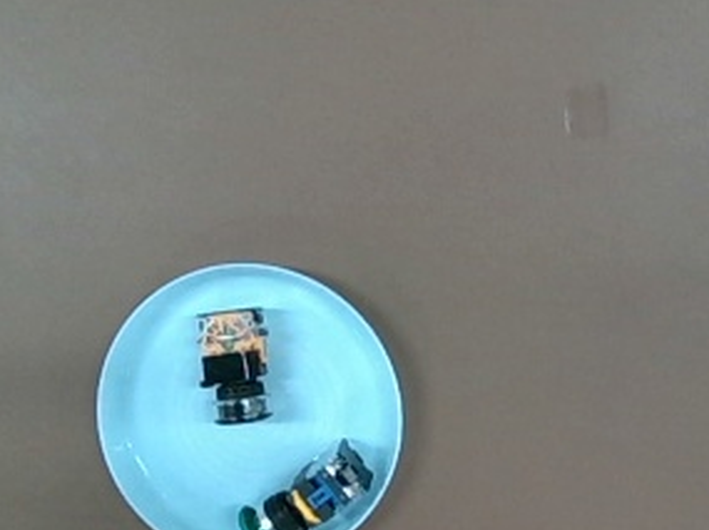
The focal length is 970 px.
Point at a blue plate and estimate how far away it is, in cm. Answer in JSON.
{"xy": [190, 471], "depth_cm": 60.0}
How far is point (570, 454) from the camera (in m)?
0.586
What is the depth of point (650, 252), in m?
0.567
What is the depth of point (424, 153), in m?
0.568
